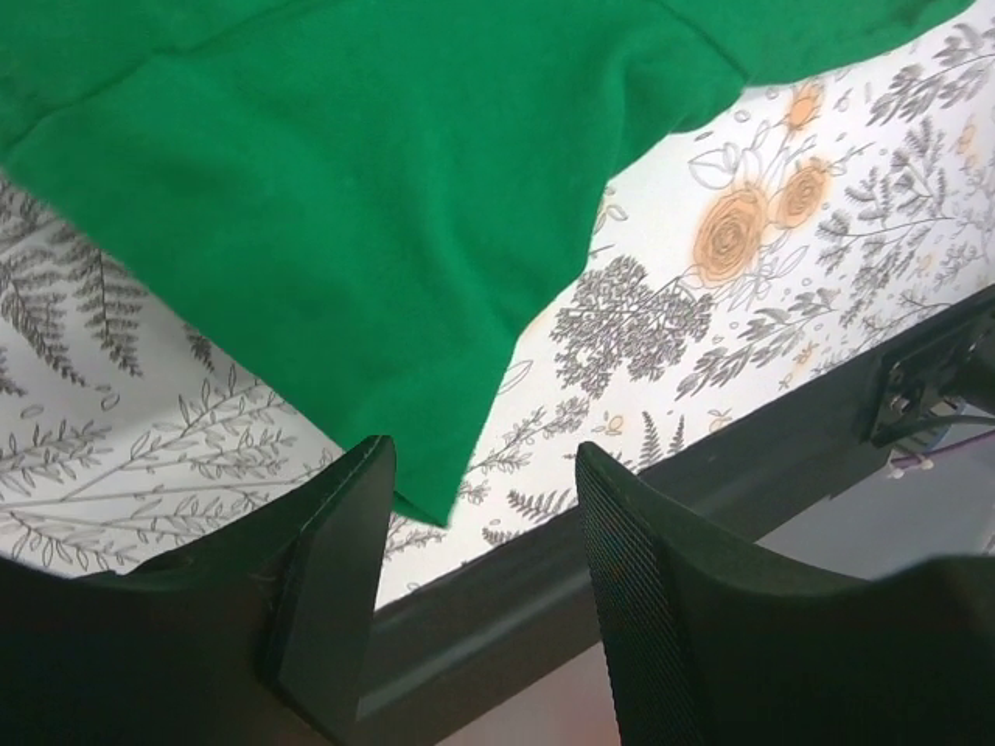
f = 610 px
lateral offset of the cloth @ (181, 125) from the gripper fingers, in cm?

Left 6.6 cm.

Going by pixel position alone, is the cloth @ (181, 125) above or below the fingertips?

Above.

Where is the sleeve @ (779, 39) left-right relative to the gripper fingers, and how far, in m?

Right 0.096 m.

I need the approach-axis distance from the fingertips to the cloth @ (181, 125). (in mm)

46 mm.

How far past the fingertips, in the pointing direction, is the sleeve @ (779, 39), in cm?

13.0 cm.

